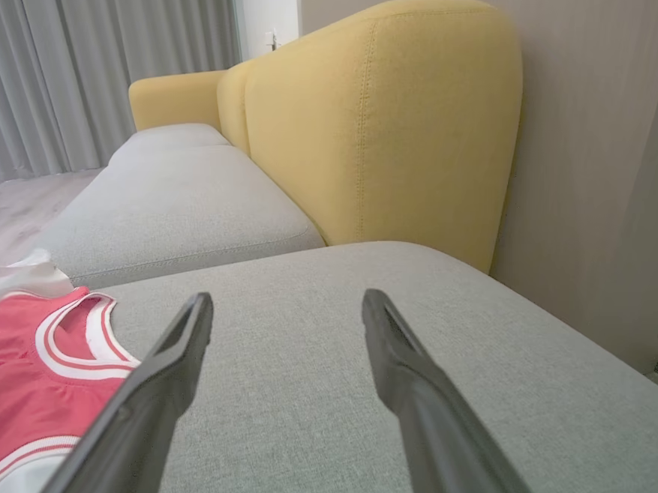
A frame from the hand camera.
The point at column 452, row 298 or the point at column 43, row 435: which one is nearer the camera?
Going with the point at column 43, row 435.
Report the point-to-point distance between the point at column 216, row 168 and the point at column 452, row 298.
That's roughly 818 millimeters.
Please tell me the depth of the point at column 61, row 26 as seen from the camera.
Looks like 2849 millimeters.
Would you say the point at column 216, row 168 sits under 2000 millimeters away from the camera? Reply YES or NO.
YES
